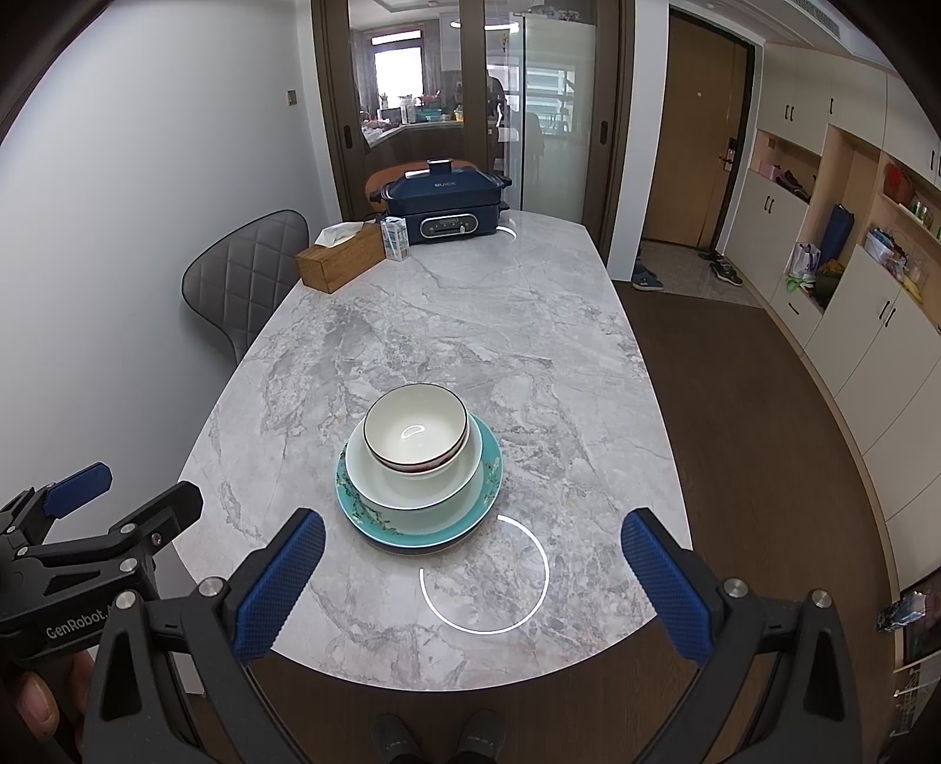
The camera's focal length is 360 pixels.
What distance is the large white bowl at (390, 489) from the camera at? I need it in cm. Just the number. 38
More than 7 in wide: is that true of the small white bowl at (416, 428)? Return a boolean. false
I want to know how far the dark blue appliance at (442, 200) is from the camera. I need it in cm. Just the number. 83
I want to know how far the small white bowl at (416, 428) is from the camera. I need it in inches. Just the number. 16
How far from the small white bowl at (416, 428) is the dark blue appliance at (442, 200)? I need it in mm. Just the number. 709
